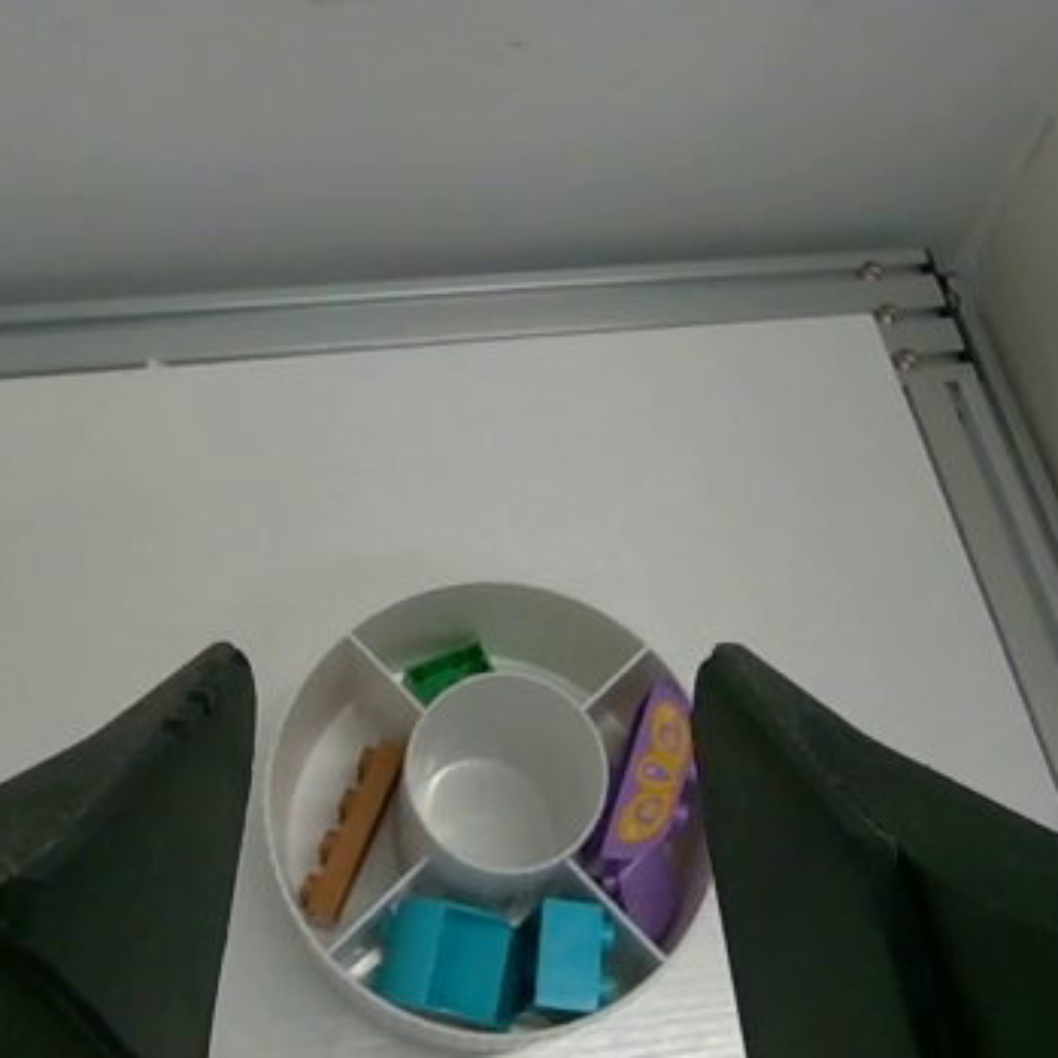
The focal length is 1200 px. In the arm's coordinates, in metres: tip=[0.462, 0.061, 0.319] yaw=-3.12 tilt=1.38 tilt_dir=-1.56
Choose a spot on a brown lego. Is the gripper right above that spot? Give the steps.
Brown lego: pixel (362, 810)
Where the gripper would land: (409, 983)
Gap right in the picture ≈ -0.017 m
Gap up in the picture ≈ 0.058 m
Picture right, in the arm's axes = (cos(yaw), sin(yaw)) = (cos(-3.12), sin(-3.12)) = (-1.000, -0.022)
Picture up, in the arm's axes = (-sin(yaw), cos(yaw)) = (0.022, -1.000)
Move = gap right * picture right + gap up * picture up = -0.017 * (-1.000, -0.022) + 0.058 * (0.022, -1.000) = (0.018, -0.058) m
Goal = tip + move = (0.462, 0.061) + (0.018, -0.058) = (0.480, 0.003) m
Length of the move = sqrt(0.018^2 + (-0.058)^2) = 0.061 m
Lined up (within 0.02 m)? 0.061 >= 0.02, so no
